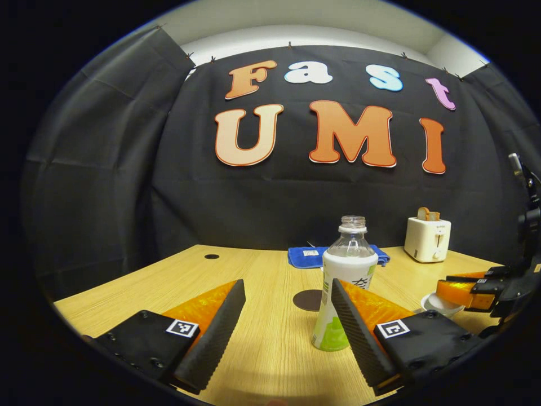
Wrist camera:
Point [147, 179] is how far from point [405, 131]? [cm]
roughly 121.6 cm

Give the depth of point [275, 93] relative to the camera. [cm]
roughly 68.8 cm

Check whether the distance from the camera to the dark round coaster at [307, 300] exceeds 46 cm.
no

Could you estimate how far point [223, 331] is from the camera? [cm]
roughly 7.8 cm

What distance separates point [314, 93] from the camera? [cm]
roughly 65.4 cm

Is point [147, 179] farther from the camera than point [405, 131]?
yes

Point [293, 301] — depth? [cm]
roughly 30.1 cm

Is point [349, 202] nearer than 30 cm to the camera or not?
no

